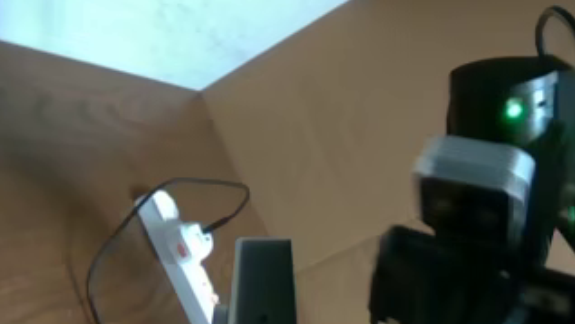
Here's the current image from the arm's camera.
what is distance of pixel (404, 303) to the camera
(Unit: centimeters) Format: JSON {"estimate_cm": 29.5}
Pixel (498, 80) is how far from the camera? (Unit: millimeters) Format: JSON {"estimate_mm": 320}
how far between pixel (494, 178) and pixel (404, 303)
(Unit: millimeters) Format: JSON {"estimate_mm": 88}
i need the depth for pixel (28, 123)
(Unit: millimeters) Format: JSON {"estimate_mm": 627}
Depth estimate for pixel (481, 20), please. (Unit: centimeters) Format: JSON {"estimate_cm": 101.4}
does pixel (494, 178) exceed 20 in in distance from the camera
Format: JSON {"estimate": false}
